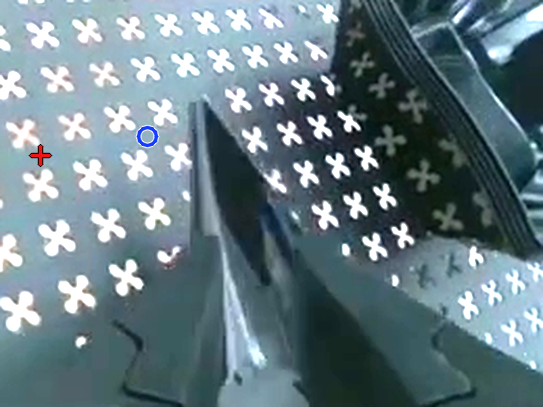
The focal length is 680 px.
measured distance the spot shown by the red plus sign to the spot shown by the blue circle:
1.0 inches.
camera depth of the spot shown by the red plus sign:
5.4 inches.
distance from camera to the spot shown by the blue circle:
6.0 inches.
